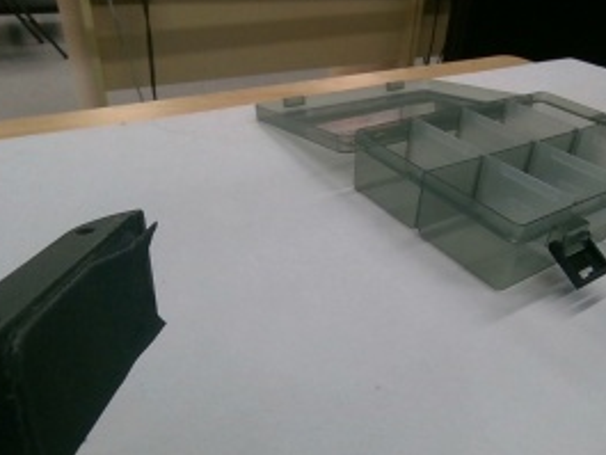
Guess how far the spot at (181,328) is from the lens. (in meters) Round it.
0.22 meters.
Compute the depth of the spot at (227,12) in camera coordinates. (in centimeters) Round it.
156 centimeters.
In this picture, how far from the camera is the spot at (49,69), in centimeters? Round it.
271 centimeters.
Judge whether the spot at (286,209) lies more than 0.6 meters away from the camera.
No.
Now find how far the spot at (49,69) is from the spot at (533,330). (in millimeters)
3009 millimeters.
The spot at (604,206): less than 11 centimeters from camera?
No.
